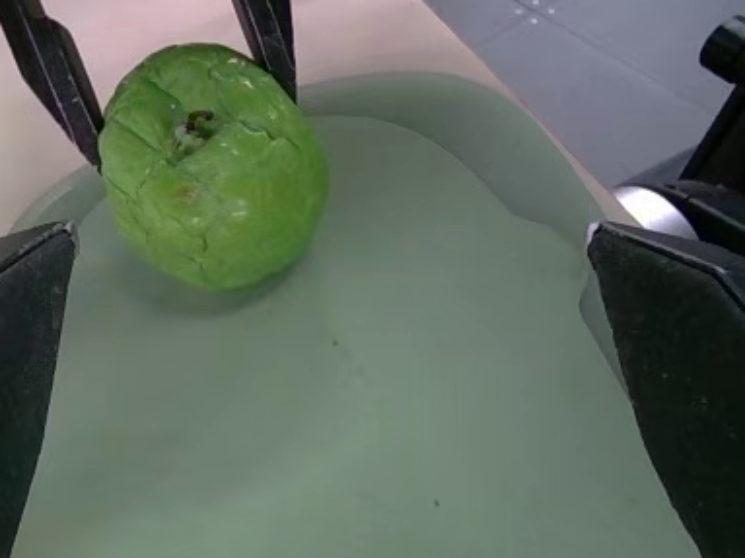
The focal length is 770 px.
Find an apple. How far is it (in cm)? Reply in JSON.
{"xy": [216, 174], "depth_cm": 21.3}
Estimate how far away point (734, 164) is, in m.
0.551
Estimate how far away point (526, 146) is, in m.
0.257
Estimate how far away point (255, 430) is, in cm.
21.5
